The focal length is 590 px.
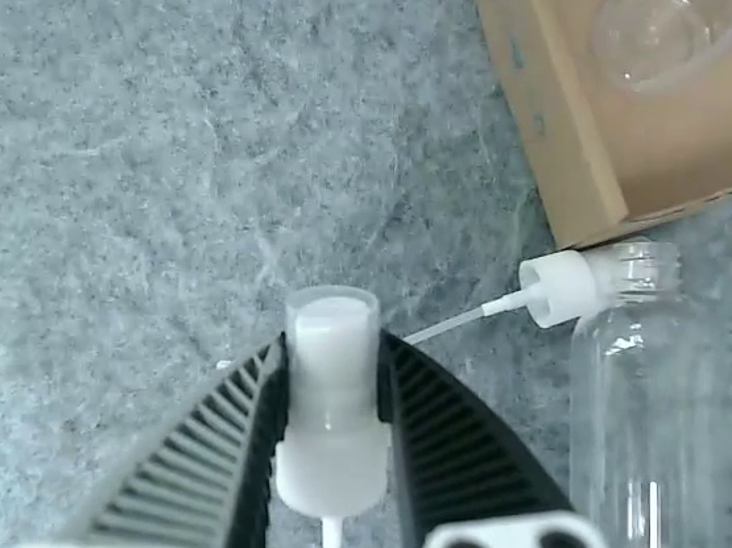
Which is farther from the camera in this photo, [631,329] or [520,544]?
[631,329]

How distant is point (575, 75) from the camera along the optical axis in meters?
0.156

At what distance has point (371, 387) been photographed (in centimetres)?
12.6

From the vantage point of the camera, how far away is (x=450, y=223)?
0.202 m

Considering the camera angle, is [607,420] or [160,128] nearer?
[607,420]

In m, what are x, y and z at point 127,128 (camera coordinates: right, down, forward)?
(-0.086, -0.053, 0.218)

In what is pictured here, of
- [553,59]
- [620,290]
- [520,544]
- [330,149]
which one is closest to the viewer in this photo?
[520,544]

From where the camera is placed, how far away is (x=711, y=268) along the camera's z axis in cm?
19.5

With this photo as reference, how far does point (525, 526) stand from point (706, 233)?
15.7 centimetres

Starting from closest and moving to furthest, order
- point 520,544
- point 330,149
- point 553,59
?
1. point 520,544
2. point 553,59
3. point 330,149

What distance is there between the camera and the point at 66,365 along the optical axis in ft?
0.671

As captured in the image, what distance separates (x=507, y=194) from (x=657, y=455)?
0.315 ft

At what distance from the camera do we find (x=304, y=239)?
0.205 metres

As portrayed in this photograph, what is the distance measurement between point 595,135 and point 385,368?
0.083 m

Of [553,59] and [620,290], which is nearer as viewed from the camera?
[553,59]

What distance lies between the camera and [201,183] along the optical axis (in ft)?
0.694

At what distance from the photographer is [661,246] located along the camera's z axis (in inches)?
7.25

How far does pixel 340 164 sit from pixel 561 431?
11.5 centimetres

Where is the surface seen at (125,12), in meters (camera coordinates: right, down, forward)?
(-0.090, -0.098, 0.226)

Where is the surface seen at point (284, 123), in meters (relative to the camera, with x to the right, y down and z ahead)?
(-0.029, -0.054, 0.213)

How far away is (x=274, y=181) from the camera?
20.9 centimetres

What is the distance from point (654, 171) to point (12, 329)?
0.226 m
